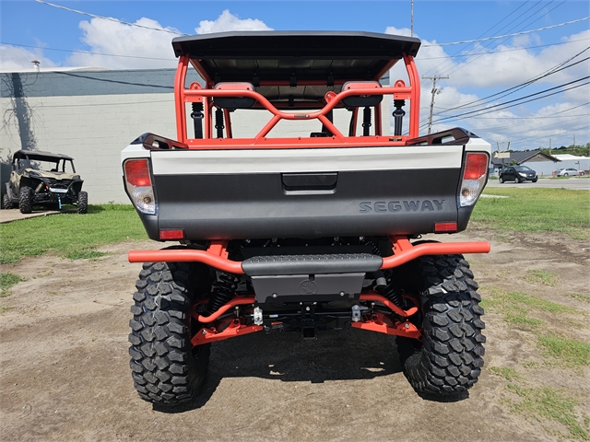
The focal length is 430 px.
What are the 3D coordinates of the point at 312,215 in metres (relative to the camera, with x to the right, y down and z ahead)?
(0.09, -0.03, 2.23)

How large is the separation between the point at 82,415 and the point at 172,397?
1.87 ft

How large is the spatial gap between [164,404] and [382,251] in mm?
1639

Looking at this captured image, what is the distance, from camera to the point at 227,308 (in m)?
2.40

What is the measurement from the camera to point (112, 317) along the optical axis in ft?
13.5

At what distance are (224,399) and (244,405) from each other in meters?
0.16

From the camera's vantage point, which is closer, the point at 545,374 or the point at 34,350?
the point at 545,374

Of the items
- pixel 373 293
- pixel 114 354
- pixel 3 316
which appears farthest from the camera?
pixel 3 316

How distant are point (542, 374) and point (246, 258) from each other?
215cm

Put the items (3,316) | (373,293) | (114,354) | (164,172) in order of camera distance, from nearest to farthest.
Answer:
1. (164,172)
2. (373,293)
3. (114,354)
4. (3,316)

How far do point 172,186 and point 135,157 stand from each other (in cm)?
22

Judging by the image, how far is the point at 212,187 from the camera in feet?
7.12

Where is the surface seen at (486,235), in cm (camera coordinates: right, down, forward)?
(372, 28, 834)

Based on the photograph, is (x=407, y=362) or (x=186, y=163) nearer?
(x=186, y=163)

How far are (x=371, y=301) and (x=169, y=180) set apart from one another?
4.53 feet

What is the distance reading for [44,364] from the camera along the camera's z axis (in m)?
3.20

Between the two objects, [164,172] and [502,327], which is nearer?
[164,172]

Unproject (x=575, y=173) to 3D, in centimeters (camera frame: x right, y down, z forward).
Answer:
(3845, -650, 5869)

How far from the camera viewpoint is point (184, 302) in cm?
242

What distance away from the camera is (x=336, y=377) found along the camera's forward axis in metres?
2.94

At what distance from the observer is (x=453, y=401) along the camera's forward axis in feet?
8.59

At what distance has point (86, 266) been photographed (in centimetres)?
625

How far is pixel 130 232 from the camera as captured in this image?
30.6 feet
